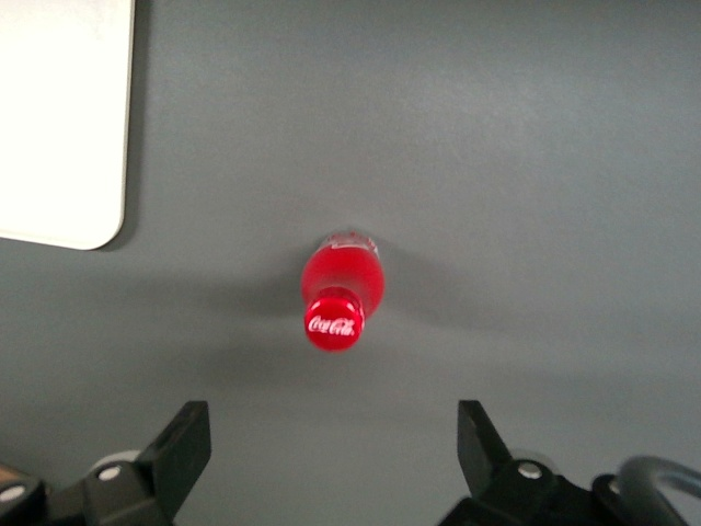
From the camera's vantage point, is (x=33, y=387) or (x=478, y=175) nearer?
(x=478, y=175)

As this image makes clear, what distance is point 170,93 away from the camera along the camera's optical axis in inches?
13.20

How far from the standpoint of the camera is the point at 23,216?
1.150 feet

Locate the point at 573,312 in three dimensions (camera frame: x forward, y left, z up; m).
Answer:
(0.353, -0.183, -0.041)

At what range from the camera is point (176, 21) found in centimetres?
32.8

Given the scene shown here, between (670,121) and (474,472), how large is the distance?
345mm

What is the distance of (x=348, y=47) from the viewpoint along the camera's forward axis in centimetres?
32.8

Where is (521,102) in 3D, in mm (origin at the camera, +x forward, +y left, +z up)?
(329, -131, 127)

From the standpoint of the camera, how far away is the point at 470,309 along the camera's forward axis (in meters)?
0.354

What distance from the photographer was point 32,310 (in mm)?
364

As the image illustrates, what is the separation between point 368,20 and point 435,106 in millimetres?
84

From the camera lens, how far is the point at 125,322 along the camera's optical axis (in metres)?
0.364

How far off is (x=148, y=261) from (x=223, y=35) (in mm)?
193

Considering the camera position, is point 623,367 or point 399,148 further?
point 623,367

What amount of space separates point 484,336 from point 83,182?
1.175ft

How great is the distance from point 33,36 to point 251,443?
0.381 meters

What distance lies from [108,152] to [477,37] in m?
0.308

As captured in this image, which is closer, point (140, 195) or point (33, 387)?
point (140, 195)

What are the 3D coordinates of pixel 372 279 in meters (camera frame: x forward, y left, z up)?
(0.248, -0.010, -0.010)

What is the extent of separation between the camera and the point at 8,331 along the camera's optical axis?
0.367m

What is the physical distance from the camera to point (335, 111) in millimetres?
334
